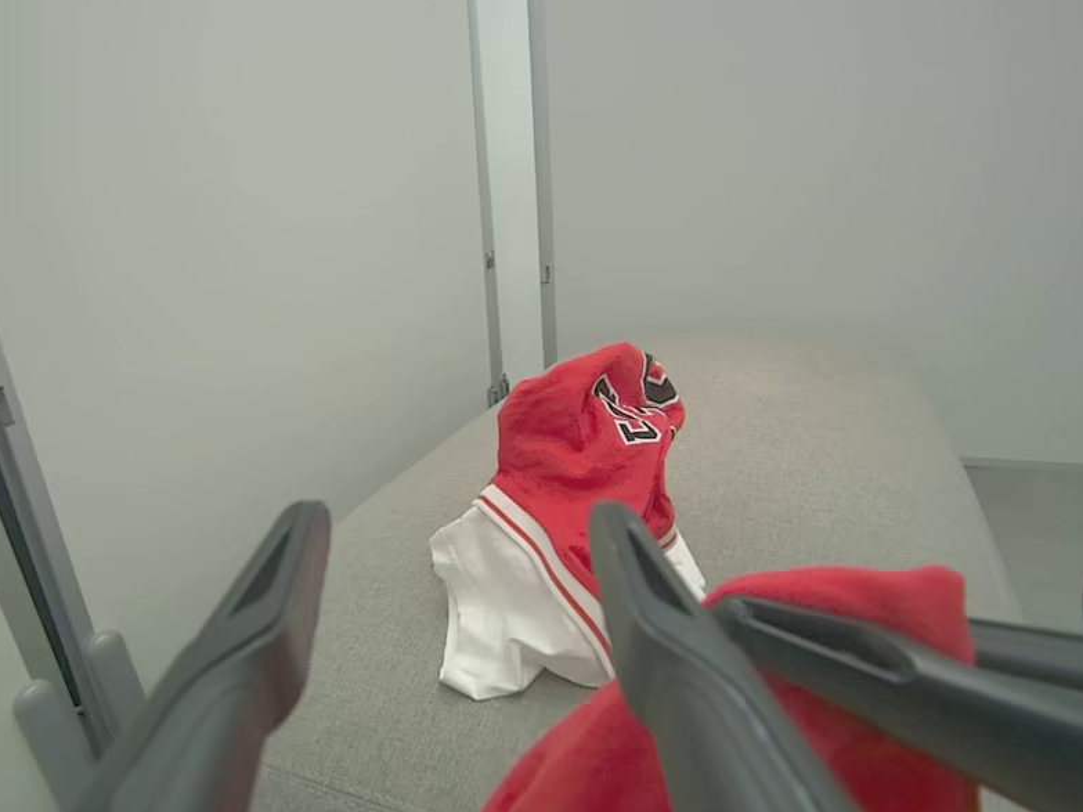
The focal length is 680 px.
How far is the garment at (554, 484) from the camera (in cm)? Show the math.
Physical size ≈ 17.7 cm
Opposite edges: (543, 377), (577, 682)
Apparent size = √((577 − 543)² + (682 − 377)²) = 307 px
Distance from the camera = focal length × physical size ÷ apparent size = 680 × 17.7 ÷ 307 = 39.2 cm
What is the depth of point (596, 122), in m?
1.204
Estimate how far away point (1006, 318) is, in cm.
106.1
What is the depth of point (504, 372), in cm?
148.6
